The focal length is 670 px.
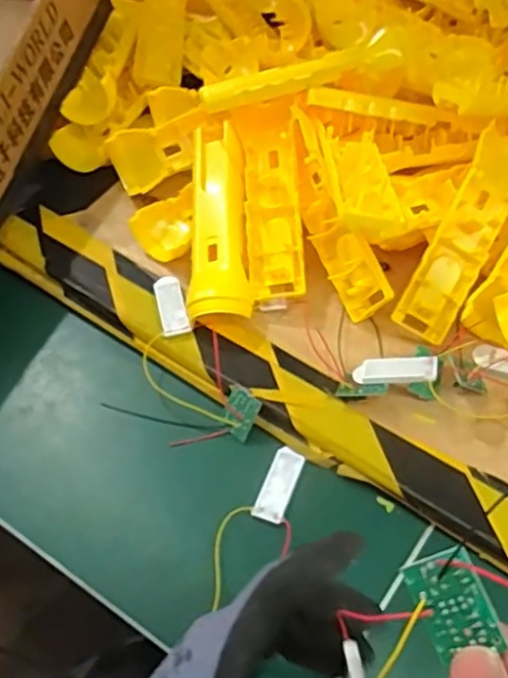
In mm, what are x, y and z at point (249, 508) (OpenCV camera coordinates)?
(-3, 114, 441)

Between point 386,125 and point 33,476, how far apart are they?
0.38 m

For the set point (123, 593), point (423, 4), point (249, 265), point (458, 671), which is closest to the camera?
point (458, 671)

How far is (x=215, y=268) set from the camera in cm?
50.2

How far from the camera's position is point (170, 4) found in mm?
710

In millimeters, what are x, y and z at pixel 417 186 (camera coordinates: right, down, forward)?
(128, -117, 523)

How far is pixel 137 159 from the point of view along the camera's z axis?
0.59 metres

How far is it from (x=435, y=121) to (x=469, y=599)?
422 millimetres

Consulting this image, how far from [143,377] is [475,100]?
0.32 metres

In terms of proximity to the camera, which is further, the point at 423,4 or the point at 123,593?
the point at 423,4

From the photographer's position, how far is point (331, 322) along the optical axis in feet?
1.68

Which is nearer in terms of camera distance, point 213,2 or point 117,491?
point 117,491

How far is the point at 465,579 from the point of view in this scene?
0.21m

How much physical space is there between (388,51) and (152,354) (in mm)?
289

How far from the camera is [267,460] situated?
1.508ft

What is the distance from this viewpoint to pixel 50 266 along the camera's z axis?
559 millimetres

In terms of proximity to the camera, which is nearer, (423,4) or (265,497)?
(265,497)

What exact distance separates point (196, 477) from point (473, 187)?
0.29 m

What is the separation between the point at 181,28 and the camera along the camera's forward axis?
69.2 centimetres

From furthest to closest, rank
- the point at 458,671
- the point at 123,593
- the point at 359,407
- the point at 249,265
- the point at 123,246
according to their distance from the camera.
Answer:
1. the point at 123,246
2. the point at 249,265
3. the point at 359,407
4. the point at 123,593
5. the point at 458,671

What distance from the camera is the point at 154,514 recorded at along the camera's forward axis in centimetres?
45.0

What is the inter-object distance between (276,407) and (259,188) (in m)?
0.17

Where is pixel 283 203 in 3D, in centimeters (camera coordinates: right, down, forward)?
(2.4, -10.2, 52.4)
